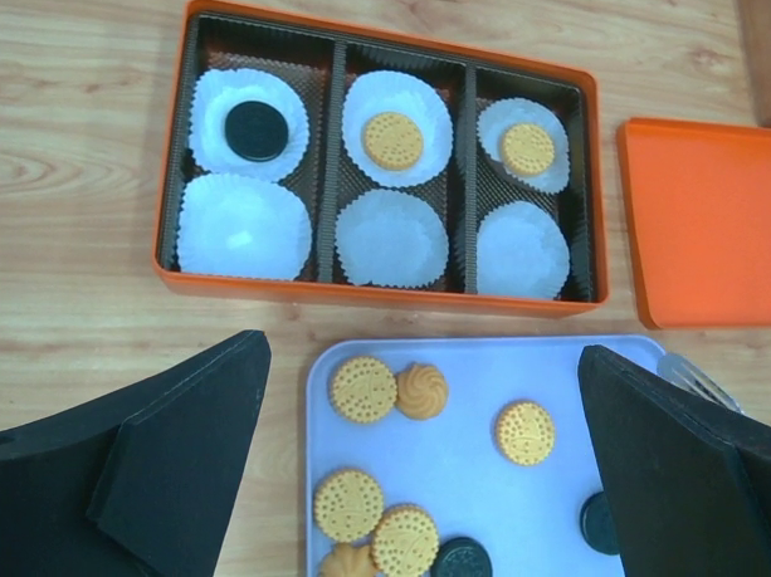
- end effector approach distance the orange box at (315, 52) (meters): 0.314
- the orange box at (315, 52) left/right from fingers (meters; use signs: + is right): -0.088
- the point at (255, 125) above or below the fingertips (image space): above
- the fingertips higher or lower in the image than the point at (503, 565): higher
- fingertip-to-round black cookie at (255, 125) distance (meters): 0.313
